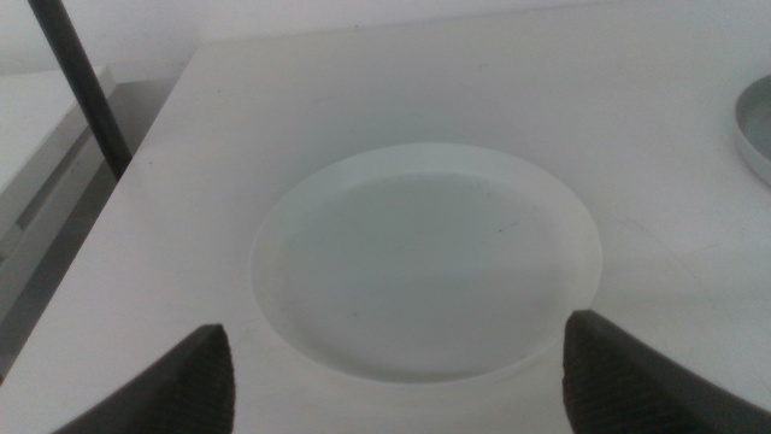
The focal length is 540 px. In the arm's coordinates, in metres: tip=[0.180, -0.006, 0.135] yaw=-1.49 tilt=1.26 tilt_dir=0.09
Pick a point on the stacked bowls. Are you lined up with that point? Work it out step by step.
Stacked bowls: at (757, 119)
Going straight down, the gripper lands: below the picture
Offset right in the picture: about 0.257 m
Offset up in the picture: about 0.267 m
Picture right, in the arm's axes = (cos(yaw), sin(yaw)) = (cos(-1.49), sin(-1.49)) = (0.081, -0.997)
Picture up, in the arm's axes = (-sin(yaw), cos(yaw)) = (0.997, 0.081)
Move = offset right * picture right + offset up * picture up = 0.257 * (0.081, -0.997) + 0.267 * (0.997, 0.081) = (0.287, -0.235) m
New position = tip + move = (0.180, -0.006) + (0.287, -0.235) = (0.467, -0.241) m
Distance to move = sqrt(0.287^2 + (-0.235)^2) = 0.371 m
Lined up (within 0.02 m)? 0.371 >= 0.02, so no
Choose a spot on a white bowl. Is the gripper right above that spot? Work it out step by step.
White bowl: at (428, 261)
Going straight down, the gripper lands: below the picture
Offset right in the picture: about 0.016 m
Offset up in the picture: about 0.149 m
Picture right, in the arm's axes = (cos(yaw), sin(yaw)) = (cos(-1.49), sin(-1.49)) = (0.081, -0.997)
Picture up, in the arm's axes = (-sin(yaw), cos(yaw)) = (0.997, 0.081)
Move = offset right * picture right + offset up * picture up = 0.016 * (0.081, -0.997) + 0.149 * (0.997, 0.081) = (0.150, -0.004) m
New position = tip + move = (0.180, -0.006) + (0.150, -0.004) = (0.330, -0.010) m
Distance to move = sqrt(0.150^2 + (-0.004)^2) = 0.150 m
Lined up (within 0.02 m)? 0.150 >= 0.02, so no
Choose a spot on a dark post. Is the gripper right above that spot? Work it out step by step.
Dark post: at (81, 83)
Going straight down, the gripper lands: below the picture
Offset right in the picture: about -0.217 m
Offset up in the picture: about 0.289 m
Picture right, in the arm's axes = (cos(yaw), sin(yaw)) = (cos(-1.49), sin(-1.49)) = (0.081, -0.997)
Picture up, in the arm's axes = (-sin(yaw), cos(yaw)) = (0.997, 0.081)
Move = offset right * picture right + offset up * picture up = -0.217 * (0.081, -0.997) + 0.289 * (0.997, 0.081) = (0.271, 0.240) m
New position = tip + move = (0.180, -0.006) + (0.271, 0.240) = (0.451, 0.234) m
Distance to move = sqrt(0.271^2 + 0.240^2) = 0.362 m
Lined up (within 0.02 m)? 0.362 >= 0.02, so no
